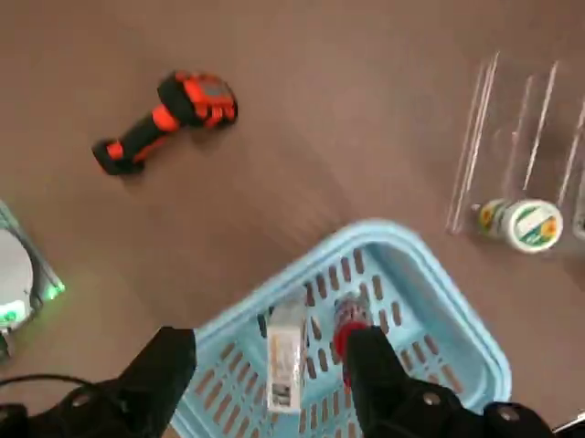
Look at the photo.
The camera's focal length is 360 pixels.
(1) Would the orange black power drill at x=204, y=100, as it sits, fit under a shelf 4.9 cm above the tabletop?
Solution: no
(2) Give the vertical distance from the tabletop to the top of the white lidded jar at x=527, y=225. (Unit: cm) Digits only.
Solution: 11.4
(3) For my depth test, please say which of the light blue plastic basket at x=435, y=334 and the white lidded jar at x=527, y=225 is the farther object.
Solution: light blue plastic basket
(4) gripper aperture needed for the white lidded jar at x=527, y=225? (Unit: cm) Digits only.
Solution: 5.3
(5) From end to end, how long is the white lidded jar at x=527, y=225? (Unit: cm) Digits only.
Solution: 9.7
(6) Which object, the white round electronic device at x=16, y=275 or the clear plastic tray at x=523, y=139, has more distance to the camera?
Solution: white round electronic device
